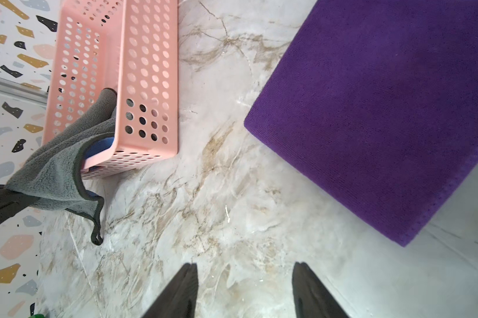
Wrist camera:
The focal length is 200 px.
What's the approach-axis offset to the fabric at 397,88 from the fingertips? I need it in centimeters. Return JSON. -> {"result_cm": 8.3}
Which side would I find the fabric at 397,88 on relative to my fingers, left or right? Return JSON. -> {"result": "right"}
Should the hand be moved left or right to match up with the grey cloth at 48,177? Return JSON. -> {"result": "left"}
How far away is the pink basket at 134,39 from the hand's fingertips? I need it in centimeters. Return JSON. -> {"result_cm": 26.3}
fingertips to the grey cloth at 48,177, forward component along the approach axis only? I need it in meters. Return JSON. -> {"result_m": 0.141}
